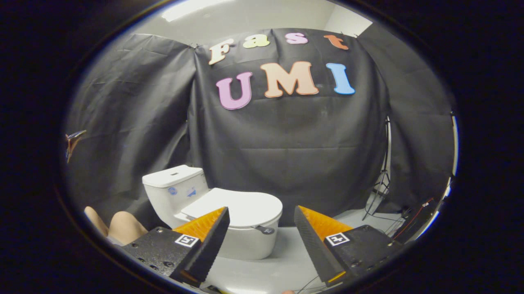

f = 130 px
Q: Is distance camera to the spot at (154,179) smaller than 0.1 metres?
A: no
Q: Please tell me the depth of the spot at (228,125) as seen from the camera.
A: 0.636 metres
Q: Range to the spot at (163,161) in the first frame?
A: 0.498 metres
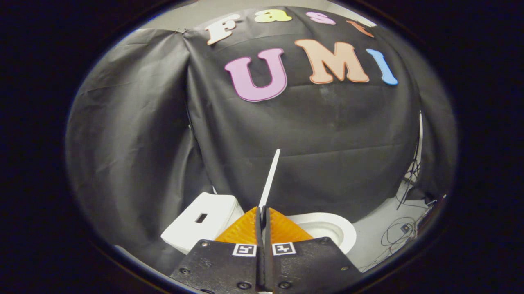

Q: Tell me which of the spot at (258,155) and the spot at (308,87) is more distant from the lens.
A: the spot at (258,155)
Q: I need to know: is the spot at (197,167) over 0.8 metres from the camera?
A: no
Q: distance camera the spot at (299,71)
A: 0.345 metres
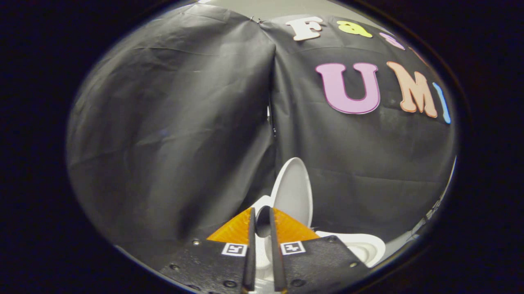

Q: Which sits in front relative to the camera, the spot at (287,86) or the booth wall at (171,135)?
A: the booth wall at (171,135)
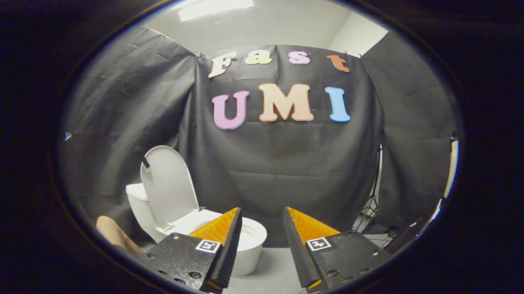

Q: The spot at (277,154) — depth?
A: 0.591 metres
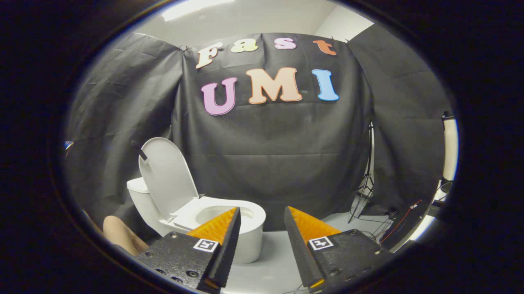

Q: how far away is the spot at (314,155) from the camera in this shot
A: 0.592 metres
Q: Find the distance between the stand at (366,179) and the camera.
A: 0.627 metres
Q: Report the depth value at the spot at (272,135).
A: 0.600 metres
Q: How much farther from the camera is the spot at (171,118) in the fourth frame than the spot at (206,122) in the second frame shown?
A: 0.103 metres
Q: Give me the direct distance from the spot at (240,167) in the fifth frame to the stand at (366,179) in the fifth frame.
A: 0.741 metres
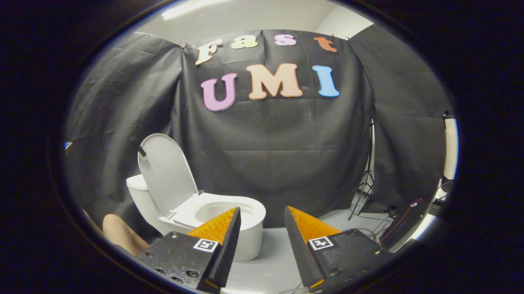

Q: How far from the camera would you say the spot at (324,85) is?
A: 0.524 metres
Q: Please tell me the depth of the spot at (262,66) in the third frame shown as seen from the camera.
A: 0.375 metres
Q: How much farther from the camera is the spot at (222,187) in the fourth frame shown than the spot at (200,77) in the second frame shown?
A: 0.211 metres
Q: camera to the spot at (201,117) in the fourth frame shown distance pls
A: 0.659 metres
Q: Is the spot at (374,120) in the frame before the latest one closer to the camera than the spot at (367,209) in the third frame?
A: no
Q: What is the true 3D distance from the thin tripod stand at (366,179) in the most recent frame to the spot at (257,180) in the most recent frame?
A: 0.651 metres
